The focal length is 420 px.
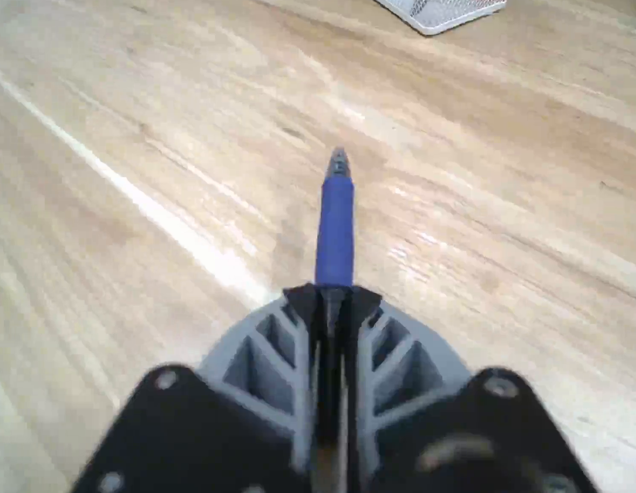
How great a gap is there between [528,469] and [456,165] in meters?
0.143

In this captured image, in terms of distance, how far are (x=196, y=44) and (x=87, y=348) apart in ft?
0.632

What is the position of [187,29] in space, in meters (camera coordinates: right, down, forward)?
(-0.090, -0.145, 0.260)

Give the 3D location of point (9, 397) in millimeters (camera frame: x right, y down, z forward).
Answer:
(-119, 61, 150)

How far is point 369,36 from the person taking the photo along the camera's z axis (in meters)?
0.237

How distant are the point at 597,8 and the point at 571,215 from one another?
183mm

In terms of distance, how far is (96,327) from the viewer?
16.1 cm

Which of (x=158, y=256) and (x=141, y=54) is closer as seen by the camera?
(x=158, y=256)

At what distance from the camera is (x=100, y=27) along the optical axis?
0.907ft

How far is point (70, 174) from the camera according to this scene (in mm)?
204

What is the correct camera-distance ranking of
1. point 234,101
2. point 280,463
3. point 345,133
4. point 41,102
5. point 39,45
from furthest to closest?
1. point 39,45
2. point 41,102
3. point 234,101
4. point 345,133
5. point 280,463

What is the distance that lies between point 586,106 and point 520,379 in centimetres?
17.7

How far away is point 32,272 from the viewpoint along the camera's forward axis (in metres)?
0.177

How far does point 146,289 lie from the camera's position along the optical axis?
0.549 feet

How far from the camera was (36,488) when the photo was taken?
0.133 metres

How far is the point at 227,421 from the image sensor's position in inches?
2.89

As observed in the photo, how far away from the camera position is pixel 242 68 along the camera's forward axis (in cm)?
23.2

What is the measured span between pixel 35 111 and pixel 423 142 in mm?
232

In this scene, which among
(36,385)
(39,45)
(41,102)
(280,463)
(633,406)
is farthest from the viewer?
(39,45)

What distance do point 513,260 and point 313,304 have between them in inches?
3.61

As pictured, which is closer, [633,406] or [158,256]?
[633,406]

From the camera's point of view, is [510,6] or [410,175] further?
[510,6]

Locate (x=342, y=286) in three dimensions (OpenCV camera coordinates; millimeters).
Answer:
(7, 11, 112)
